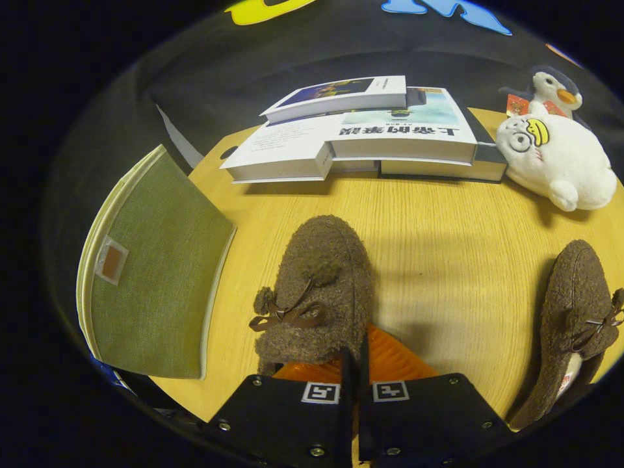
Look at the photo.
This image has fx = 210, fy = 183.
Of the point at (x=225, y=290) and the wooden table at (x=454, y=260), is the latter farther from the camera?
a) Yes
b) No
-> b
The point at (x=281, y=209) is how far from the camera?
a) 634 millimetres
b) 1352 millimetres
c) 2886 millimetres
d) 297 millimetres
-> d
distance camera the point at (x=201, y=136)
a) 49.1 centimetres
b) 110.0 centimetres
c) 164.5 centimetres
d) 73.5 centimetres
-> d
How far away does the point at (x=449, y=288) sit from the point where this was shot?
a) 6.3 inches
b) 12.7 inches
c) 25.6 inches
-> a
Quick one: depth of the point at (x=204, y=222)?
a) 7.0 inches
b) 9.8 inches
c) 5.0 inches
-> b
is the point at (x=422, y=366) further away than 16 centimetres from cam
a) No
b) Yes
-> a
